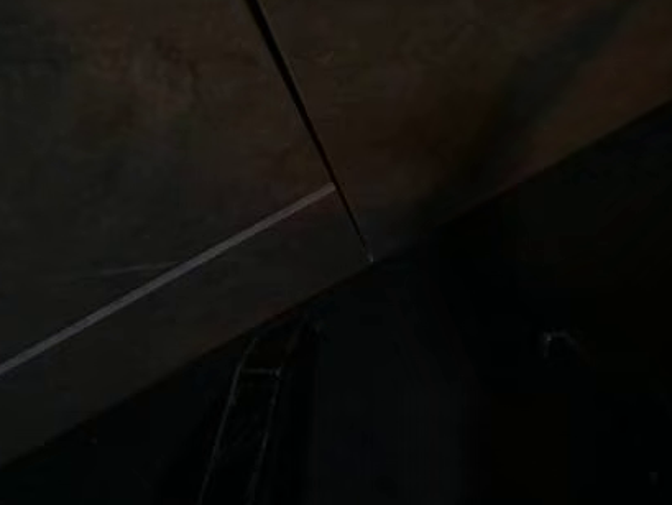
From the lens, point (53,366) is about 0.440 metres away.
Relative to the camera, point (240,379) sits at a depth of 0.088 metres.
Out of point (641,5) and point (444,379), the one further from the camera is point (444,379).
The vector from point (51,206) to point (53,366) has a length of 0.225 metres.
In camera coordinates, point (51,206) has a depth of 0.248 metres.
